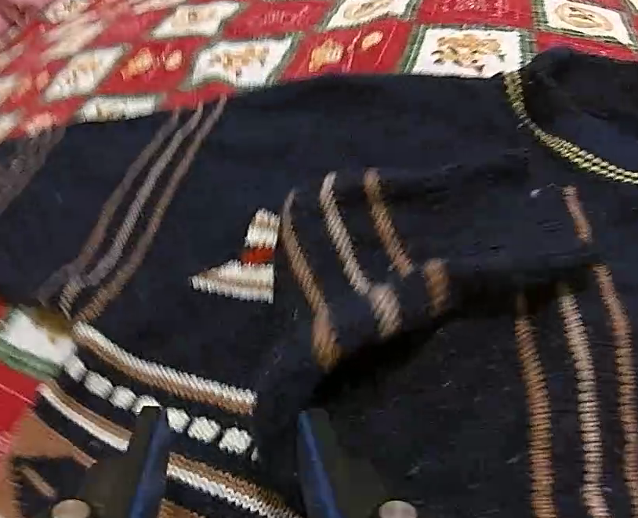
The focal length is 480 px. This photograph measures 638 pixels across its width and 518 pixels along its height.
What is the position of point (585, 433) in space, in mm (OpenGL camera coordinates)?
(89, -53, -132)

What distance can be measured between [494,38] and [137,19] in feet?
1.371

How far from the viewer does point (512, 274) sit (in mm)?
164

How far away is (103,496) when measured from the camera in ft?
0.243

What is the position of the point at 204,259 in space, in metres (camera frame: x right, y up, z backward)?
(-0.050, 0.000, -0.209)

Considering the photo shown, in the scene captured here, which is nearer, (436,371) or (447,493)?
(447,493)

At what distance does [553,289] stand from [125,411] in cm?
16.8

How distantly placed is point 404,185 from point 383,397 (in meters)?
0.088

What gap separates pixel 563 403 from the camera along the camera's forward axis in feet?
0.459

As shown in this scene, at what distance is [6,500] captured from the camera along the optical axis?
0.150 m

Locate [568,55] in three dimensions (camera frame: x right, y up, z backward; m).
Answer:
(0.149, 0.118, -0.235)

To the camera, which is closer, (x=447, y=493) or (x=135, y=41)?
(x=447, y=493)

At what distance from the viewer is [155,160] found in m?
0.276

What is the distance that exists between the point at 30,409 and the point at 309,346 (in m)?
0.135

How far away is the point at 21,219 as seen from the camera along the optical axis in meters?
0.272

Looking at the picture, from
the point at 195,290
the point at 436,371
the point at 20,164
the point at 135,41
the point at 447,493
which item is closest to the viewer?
the point at 447,493

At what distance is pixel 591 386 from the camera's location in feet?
0.462

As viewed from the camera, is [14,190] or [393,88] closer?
[393,88]

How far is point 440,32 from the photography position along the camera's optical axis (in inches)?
12.71

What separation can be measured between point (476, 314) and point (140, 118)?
0.887 ft

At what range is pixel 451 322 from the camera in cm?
16.2

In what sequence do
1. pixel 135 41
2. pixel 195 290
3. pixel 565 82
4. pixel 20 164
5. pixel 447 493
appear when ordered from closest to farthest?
1. pixel 447 493
2. pixel 195 290
3. pixel 565 82
4. pixel 20 164
5. pixel 135 41

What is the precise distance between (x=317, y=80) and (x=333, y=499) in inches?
9.94
